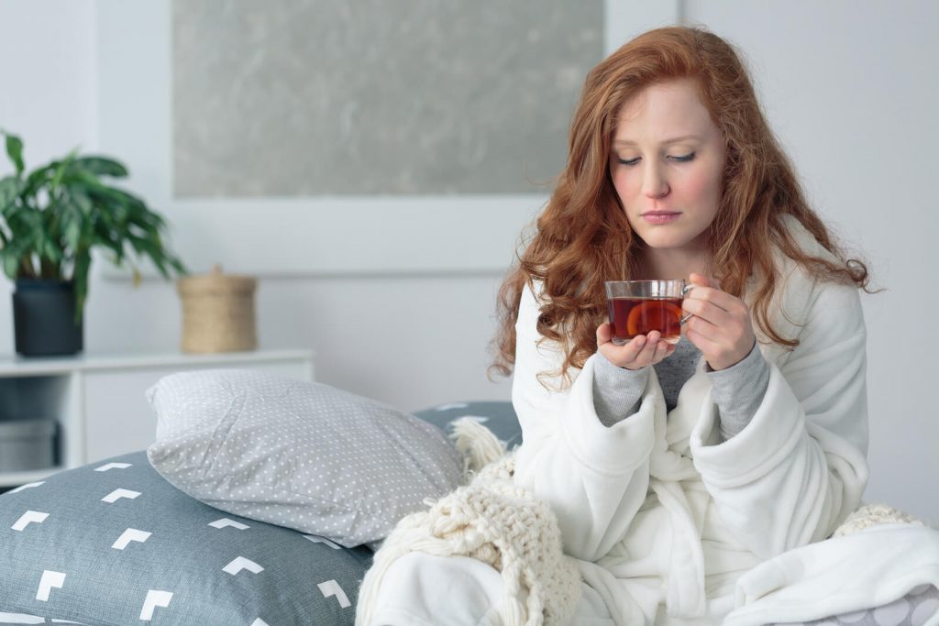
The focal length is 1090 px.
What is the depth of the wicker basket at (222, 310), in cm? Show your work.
Opposite edges: (217, 266), (217, 353)
Actual size ≈ 24.9 cm
Size in the image = 353 - 266 = 87 px
Depth = focal length × actual size / size in the image = 1090 × 24.9 / 87 = 312.0 cm
